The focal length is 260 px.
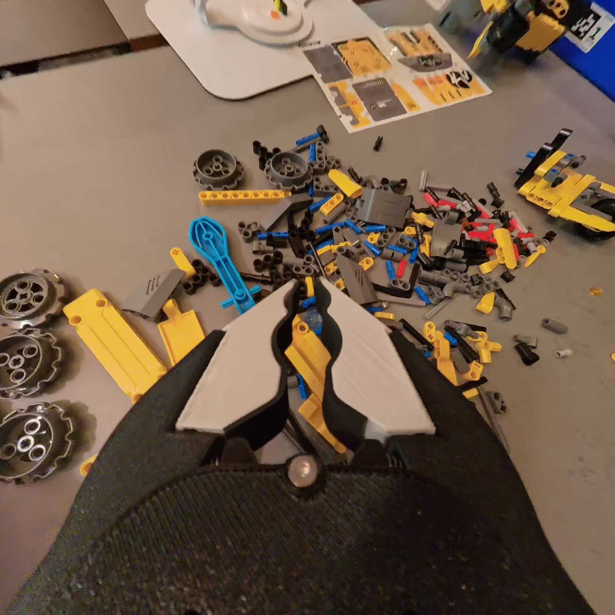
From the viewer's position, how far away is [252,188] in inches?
8.53

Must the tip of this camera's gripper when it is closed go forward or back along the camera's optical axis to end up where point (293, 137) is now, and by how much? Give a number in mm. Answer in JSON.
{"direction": "forward", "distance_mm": 87}

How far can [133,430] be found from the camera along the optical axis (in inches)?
2.48

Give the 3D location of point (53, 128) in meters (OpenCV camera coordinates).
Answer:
(-0.207, -0.145, 0.210)

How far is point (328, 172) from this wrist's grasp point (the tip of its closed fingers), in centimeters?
12.8

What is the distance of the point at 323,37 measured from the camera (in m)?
0.285

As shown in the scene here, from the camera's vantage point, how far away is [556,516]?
0.542ft

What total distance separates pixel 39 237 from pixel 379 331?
238 mm

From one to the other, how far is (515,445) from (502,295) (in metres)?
0.110

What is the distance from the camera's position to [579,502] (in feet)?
0.556

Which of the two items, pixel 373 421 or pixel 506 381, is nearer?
pixel 373 421

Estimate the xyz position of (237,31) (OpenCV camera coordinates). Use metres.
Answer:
(-0.074, -0.289, 0.270)

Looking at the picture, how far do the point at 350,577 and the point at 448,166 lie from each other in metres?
0.307

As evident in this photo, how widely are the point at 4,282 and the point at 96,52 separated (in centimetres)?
24.7

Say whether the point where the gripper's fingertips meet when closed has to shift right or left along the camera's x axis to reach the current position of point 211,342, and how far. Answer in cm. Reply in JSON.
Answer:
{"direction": "left", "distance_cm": 3.3}

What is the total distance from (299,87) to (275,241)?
0.186 meters

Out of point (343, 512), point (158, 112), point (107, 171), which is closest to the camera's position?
point (343, 512)

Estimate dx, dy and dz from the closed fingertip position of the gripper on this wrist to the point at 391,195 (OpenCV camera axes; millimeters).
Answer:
(65, -73, 48)

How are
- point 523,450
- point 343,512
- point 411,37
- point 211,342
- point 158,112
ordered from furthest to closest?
1. point 411,37
2. point 158,112
3. point 523,450
4. point 211,342
5. point 343,512

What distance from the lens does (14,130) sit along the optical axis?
205 mm

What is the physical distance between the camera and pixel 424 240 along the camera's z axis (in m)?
0.211

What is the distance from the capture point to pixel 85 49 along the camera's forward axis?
0.242 metres

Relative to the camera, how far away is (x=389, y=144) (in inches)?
9.90

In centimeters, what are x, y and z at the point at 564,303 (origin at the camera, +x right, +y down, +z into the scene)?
(21.7, -0.4, 21.7)

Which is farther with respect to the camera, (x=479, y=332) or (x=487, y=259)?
(x=487, y=259)

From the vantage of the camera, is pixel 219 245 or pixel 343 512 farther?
pixel 219 245

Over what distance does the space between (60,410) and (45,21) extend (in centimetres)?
36.3
